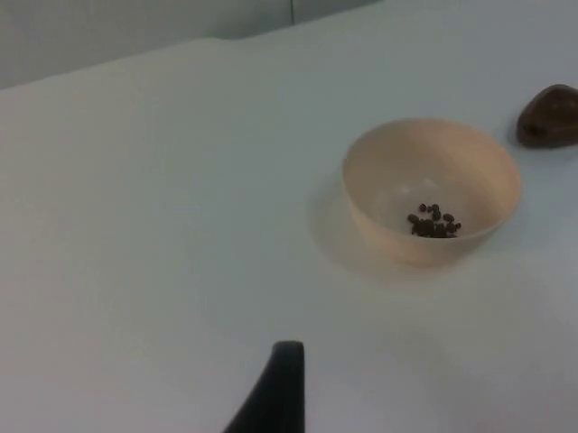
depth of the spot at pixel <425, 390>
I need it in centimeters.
Around 40.8cm.

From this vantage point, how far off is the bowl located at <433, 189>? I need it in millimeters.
Around 533mm.

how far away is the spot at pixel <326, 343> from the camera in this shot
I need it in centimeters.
Around 43.5cm.

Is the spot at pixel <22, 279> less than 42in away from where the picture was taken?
Yes.

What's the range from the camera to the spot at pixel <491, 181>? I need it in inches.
Around 19.2in.

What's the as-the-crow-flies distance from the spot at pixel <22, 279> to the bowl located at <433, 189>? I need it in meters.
Around 0.382m.

